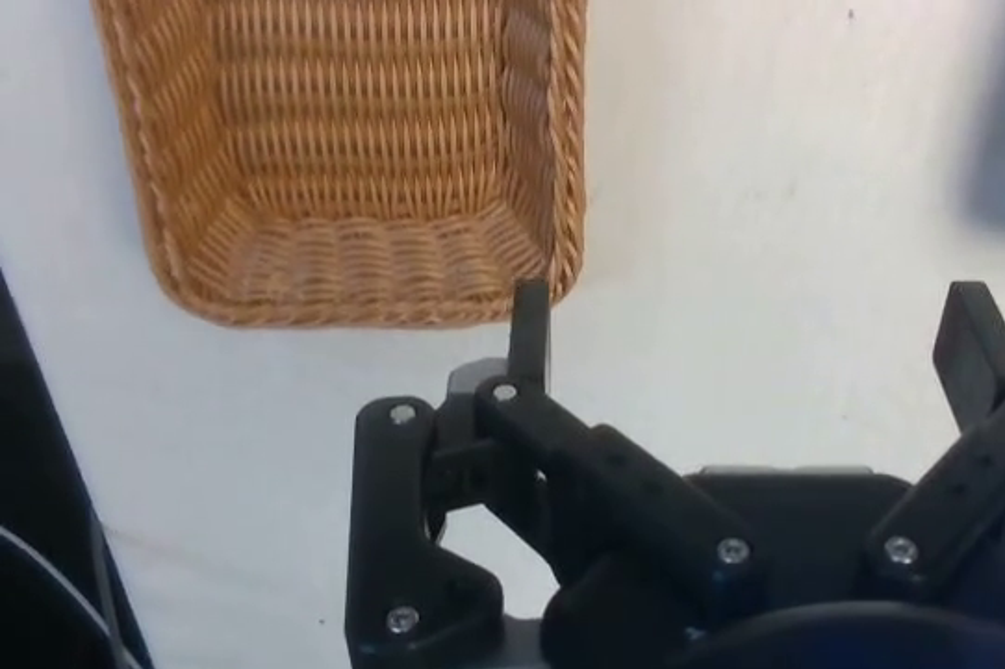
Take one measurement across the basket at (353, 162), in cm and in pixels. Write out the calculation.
True span ≈ 18.8 cm
Opposite edges: (130, 163), (581, 163)
Span in the image = 581 - 130 = 451 px
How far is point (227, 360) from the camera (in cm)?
63.2
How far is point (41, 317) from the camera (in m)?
0.608
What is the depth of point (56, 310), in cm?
60.6
